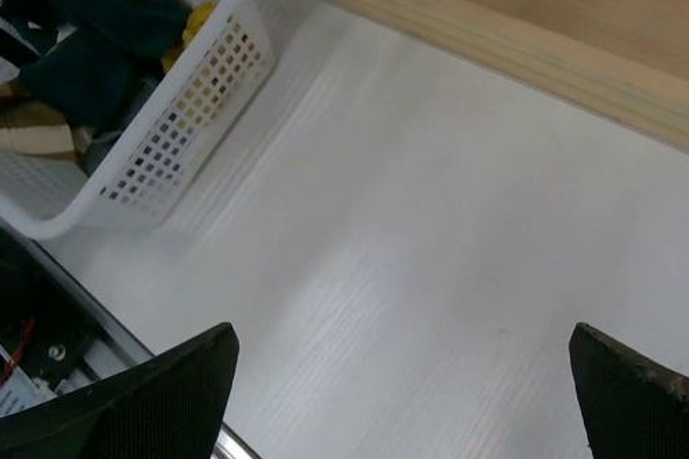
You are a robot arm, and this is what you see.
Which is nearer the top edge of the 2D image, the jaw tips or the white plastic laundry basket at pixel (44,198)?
The white plastic laundry basket at pixel (44,198) is nearer the top of the 2D image than the jaw tips.

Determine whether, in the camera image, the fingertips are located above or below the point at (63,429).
The fingertips appear above the point at (63,429) in the camera image.

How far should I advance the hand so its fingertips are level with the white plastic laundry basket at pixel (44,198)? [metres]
That'd be 0.228 metres.

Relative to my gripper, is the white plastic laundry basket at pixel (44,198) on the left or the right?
Left, I think.

